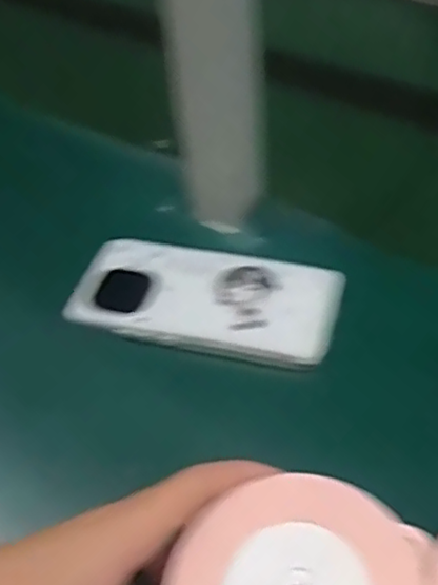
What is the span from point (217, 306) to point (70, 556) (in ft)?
0.631

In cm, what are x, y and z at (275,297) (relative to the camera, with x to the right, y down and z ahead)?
(3.6, 0.3, 42.4)

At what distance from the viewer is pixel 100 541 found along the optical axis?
276 millimetres

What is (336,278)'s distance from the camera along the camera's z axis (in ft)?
1.417

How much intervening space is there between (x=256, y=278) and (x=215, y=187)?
83 millimetres

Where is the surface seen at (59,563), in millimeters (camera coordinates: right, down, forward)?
(-62, 105, 270)

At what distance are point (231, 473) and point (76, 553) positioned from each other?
0.072 metres

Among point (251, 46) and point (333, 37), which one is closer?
point (251, 46)

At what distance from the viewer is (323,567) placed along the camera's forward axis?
0.905 feet

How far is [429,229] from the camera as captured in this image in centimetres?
58.9

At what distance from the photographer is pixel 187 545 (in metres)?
0.287

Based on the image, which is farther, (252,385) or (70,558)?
(252,385)

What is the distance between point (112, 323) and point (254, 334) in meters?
0.090

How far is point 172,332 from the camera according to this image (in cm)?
42.3

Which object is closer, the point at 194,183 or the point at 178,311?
the point at 178,311

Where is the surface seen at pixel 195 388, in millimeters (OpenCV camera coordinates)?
(-18, 75, 537)

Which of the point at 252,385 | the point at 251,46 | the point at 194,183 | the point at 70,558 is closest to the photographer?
the point at 70,558

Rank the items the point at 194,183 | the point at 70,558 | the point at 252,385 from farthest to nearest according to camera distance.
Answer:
1. the point at 252,385
2. the point at 194,183
3. the point at 70,558

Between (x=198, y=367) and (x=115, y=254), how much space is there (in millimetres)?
120

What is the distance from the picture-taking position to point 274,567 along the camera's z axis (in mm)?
277

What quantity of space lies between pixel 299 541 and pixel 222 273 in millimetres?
205

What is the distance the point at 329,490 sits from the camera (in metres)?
0.299

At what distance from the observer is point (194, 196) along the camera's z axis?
1.606 feet
